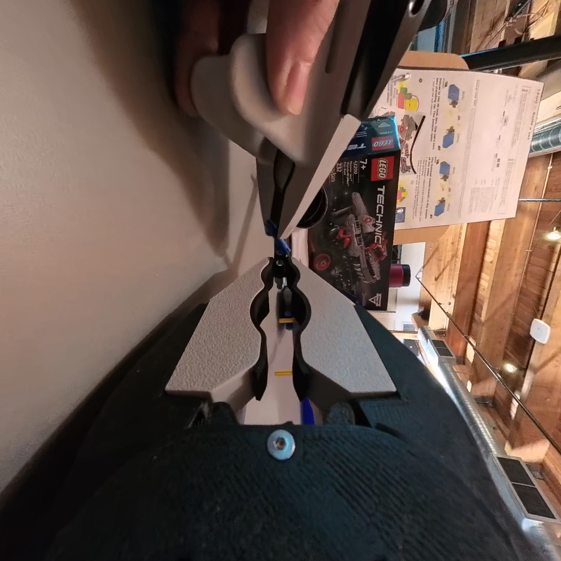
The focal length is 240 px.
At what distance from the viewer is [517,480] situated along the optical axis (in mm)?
2799

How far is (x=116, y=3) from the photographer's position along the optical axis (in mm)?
74

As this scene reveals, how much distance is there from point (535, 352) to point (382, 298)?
4140mm

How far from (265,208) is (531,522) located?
4.40 metres

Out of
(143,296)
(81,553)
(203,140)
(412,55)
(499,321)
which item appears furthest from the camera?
(499,321)

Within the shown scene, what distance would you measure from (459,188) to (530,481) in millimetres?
4298

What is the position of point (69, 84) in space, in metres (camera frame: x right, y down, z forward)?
(-0.056, -0.052, 0.062)

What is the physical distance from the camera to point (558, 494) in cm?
305.6

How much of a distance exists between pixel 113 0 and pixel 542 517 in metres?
4.46

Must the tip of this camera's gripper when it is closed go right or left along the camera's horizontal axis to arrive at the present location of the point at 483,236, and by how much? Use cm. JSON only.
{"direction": "right", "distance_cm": 407.6}

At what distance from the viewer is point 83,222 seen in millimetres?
65

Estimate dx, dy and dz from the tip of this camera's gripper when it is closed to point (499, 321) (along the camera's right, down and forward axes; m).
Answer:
(3.765, 0.716, 3.899)

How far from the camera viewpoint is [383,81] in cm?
9.4

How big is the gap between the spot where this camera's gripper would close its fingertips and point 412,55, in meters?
0.52

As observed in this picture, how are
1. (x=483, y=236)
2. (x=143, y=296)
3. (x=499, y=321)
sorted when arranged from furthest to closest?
(x=483, y=236) > (x=499, y=321) > (x=143, y=296)

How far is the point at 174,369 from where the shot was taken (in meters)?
0.07

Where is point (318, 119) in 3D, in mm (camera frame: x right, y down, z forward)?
(16, -69, 101)

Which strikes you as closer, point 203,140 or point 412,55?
point 203,140

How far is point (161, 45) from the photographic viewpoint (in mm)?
93

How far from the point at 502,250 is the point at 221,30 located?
5179 mm

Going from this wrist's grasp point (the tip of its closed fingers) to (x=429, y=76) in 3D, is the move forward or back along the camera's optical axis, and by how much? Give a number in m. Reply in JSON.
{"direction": "forward", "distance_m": 0.278}

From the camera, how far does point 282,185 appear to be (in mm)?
129

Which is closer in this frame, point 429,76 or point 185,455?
point 185,455

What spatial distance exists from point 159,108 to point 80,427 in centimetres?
11.1

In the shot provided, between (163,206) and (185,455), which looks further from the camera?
(163,206)

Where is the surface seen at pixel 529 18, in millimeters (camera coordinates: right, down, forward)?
(3719, -3915, 3518)

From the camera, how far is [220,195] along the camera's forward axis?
5.35 inches
